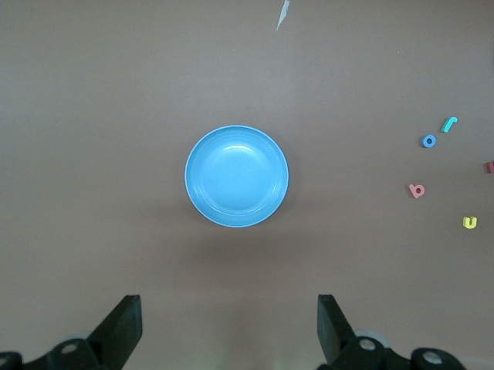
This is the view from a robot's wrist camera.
Depth of the blue plate from the viewer? Answer: about 0.587 metres
Judging by the image, how wide do you think the blue plate is? Answer: about 0.196 metres
